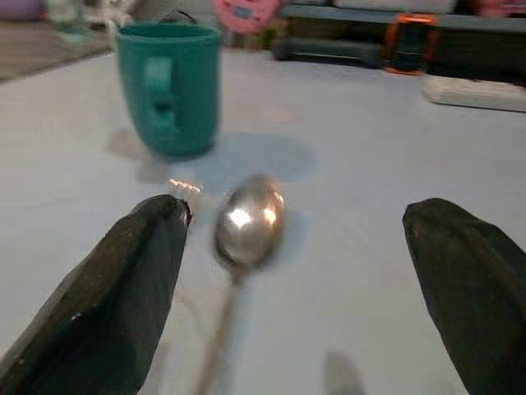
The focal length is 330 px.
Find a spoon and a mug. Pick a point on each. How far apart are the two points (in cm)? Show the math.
Spoon: at (249, 226), depth ≈ 18.2 cm
Mug: at (168, 61), depth ≈ 21.9 cm
Offset in the image plane ≈ 11.8 cm
Depth offset = 21.9 - 18.2 = 3.7 cm
Total distance = √(offset in the image plane² + depth offset²) = √(11.8² + 3.7²) = 12.4 cm
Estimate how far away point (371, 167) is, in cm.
28.5
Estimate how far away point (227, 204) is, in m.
0.197
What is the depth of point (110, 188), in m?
0.240
